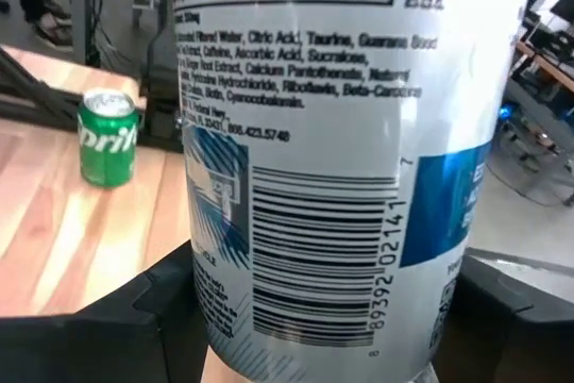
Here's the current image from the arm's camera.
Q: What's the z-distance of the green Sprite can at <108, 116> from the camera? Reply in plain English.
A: The camera is separated from the green Sprite can at <108, 116> by 15.6 in.
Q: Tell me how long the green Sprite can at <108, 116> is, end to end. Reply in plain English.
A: The estimated length of the green Sprite can at <108, 116> is 4.9 in.
